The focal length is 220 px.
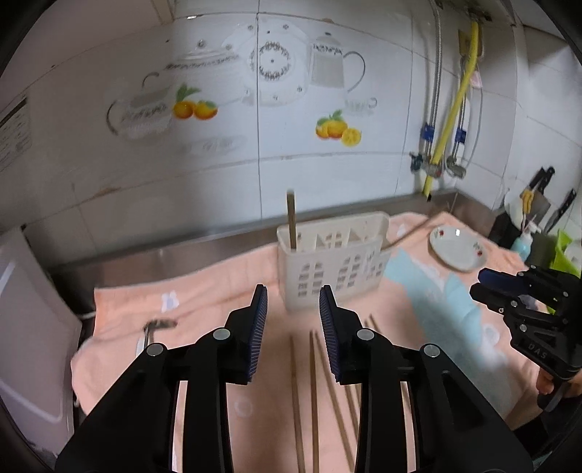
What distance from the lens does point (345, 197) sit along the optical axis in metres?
0.453

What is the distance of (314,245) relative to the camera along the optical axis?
13.92 inches

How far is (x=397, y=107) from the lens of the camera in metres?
0.376

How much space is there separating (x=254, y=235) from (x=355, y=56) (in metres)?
0.372

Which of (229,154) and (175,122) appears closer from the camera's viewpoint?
(175,122)

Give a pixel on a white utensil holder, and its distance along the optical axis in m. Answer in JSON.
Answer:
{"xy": [335, 262], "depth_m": 0.312}

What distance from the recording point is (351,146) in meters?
0.392

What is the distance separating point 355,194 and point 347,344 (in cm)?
42.0

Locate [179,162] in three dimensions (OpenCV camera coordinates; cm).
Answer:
(-17.0, -11.0, 29.4)

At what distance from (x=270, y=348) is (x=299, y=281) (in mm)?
115

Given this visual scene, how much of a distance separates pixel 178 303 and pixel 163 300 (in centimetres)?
3.8

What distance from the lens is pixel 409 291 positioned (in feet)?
1.337

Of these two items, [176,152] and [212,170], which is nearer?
[176,152]

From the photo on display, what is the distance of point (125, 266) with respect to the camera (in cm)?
31.2

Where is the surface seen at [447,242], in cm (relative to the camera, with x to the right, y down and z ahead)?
(43.2, 2.1, 52.0)

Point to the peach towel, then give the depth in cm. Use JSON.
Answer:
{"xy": [218, 291], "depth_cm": 36.8}

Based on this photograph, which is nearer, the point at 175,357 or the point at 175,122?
the point at 175,357

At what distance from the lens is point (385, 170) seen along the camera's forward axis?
0.455m

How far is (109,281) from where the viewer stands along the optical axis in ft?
1.010
